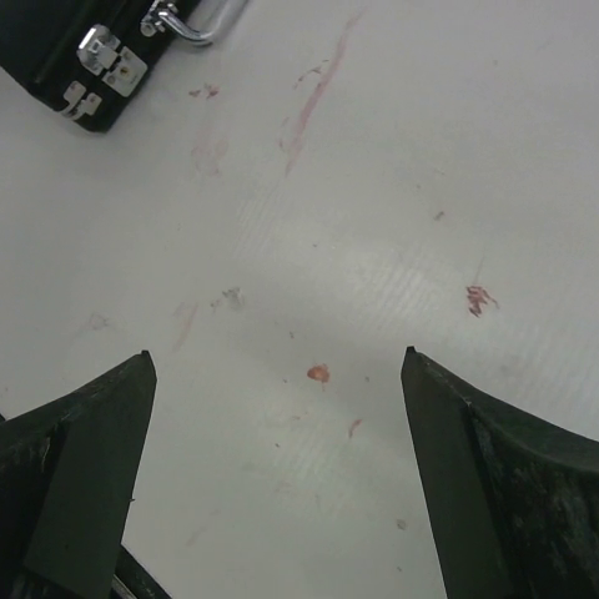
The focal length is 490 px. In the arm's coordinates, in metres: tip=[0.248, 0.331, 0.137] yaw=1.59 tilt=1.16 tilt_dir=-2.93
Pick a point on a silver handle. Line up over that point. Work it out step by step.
Silver handle: at (201, 38)
Where the gripper would land: (378, 391)
Error right in the image ≈ -0.107 m
Error up in the image ≈ 0.244 m
Image right, in the arm's axes = (cos(yaw), sin(yaw)) = (cos(1.59), sin(1.59)) = (-0.019, 1.000)
Image up, in the arm's axes = (-sin(yaw), cos(yaw)) = (-1.000, -0.019)
Move = error right × image right + error up × image up = -0.107 × (-0.019, 1.000) + 0.244 × (-1.000, -0.019) = (-0.242, -0.112) m
Target = tip + move = (0.248, 0.331) + (-0.242, -0.112) = (0.006, 0.219) m
Distance to move = √((-0.242)² + (-0.112)²) = 0.267 m
Lined up already (within 0.02 m)? 0.267 ≥ 0.02, so no
